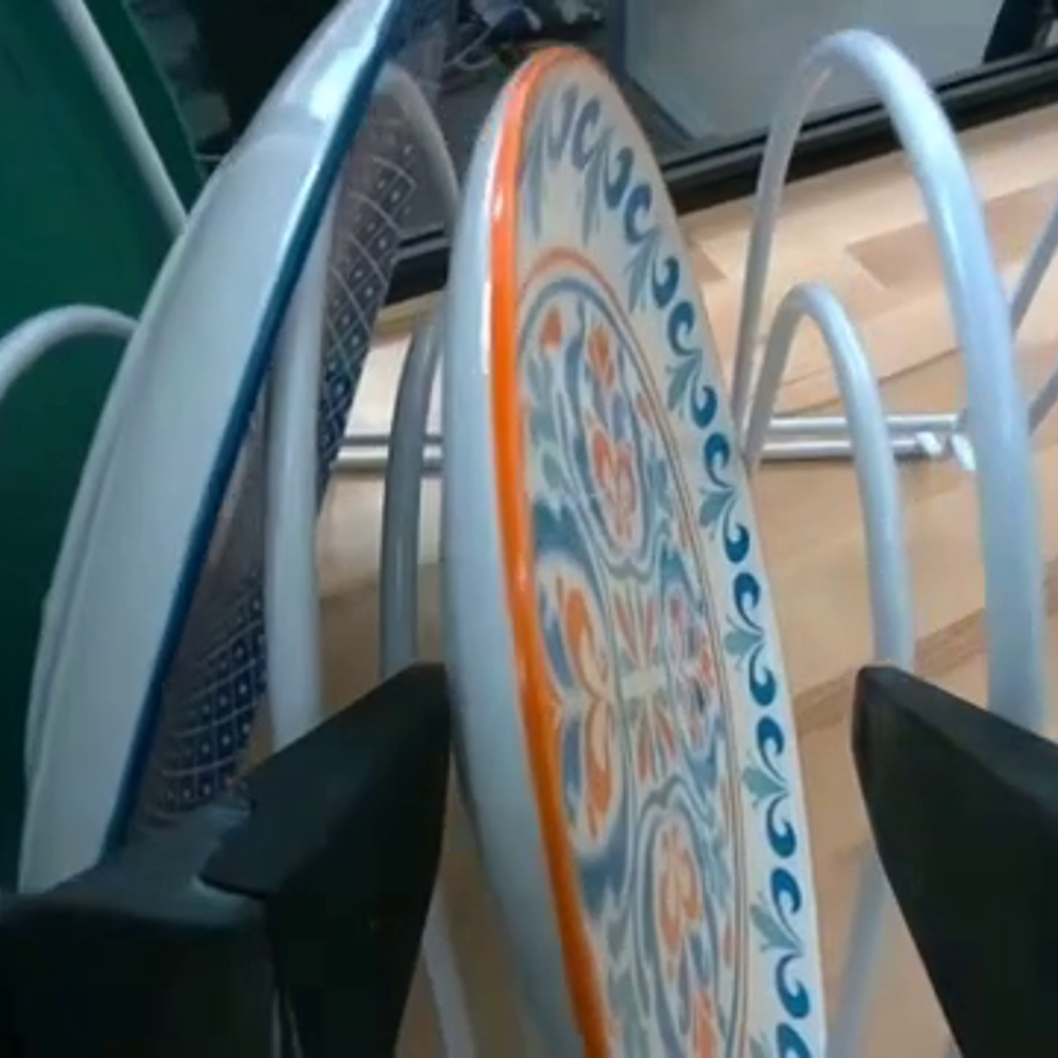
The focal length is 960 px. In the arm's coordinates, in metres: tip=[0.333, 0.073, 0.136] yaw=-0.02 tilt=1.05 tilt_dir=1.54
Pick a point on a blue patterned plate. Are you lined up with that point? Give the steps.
Blue patterned plate: at (624, 442)
Going straight down, the gripper lands at: (608, 1023)
Error right in the image ≈ 0.000 m
Error up in the image ≈ 0.060 m
Image right, in the arm's axes = (cos(yaw), sin(yaw)) = (cos(-0.02), sin(-0.02)) = (1.000, -0.020)
Image up, in the arm's axes = (-sin(yaw), cos(yaw)) = (0.020, 1.000)
Move = error right × image right + error up × image up = 0.000 × (1.000, -0.020) + 0.060 × (0.020, 1.000) = (0.001, 0.060) m
Target = tip + move = (0.333, 0.073) + (0.001, 0.060) = (0.334, 0.133) m
Distance to move = √(0.001² + 0.060²) = 0.060 m
Lined up (within 0.02 m)? 0.060 ≥ 0.02, so no
